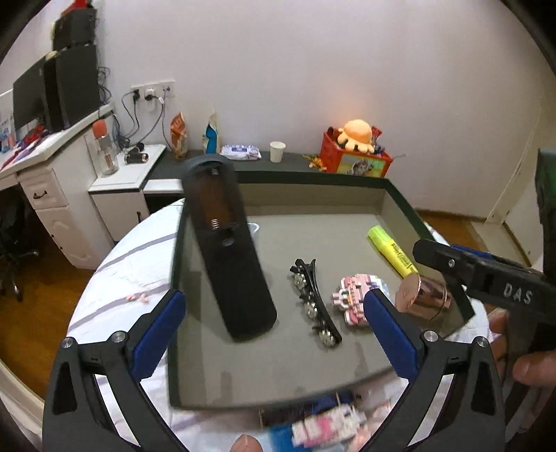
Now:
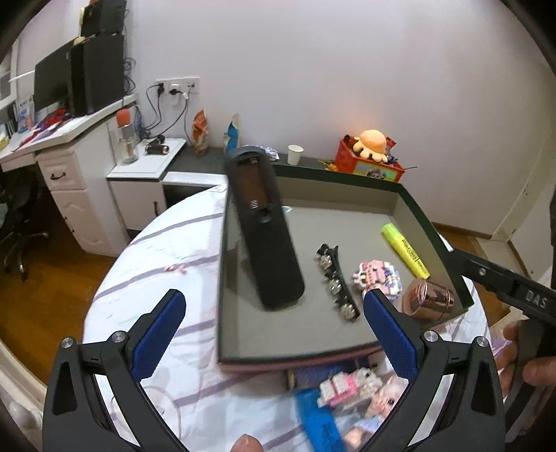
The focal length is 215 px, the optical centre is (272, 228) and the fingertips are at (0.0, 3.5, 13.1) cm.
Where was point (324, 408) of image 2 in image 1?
[300, 446]
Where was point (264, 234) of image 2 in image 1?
[227, 258]
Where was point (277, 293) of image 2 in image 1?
[244, 323]
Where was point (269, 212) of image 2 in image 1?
[232, 233]
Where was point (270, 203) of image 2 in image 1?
[234, 222]
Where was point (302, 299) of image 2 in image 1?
[274, 326]
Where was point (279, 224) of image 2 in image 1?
[245, 246]
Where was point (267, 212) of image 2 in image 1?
[230, 234]
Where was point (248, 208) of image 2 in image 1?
[209, 228]
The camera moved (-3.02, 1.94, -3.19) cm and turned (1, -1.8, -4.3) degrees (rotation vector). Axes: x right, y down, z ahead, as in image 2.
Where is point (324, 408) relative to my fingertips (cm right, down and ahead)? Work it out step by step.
Same point in image 1: (300, 446)
Lens distortion: too large to triangulate
Depth by eye ≈ 12.4 cm
Right of the camera ≈ 4.2 cm
Down from the camera ≈ 14.5 cm
Offset = (right, down, depth) - fingertips = (4.2, 14.5, 12.4) - (0.0, 3.5, 13.1) = (4.2, 11.0, -0.7) cm
Is that point where the fingertips would close? no
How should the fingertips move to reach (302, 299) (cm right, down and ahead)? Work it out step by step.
Same point in image 1: (274, 326)
Lens distortion: too large to triangulate
Depth by eye ≈ 20.8 cm
Right of the camera ≈ 3.0 cm
Down from the camera ≈ 7.2 cm
Offset = (right, down, depth) - fingertips = (3.0, 7.2, 20.8) - (0.0, 3.5, 13.1) = (3.0, 3.7, 7.7) cm
Is that point where the fingertips would close? no
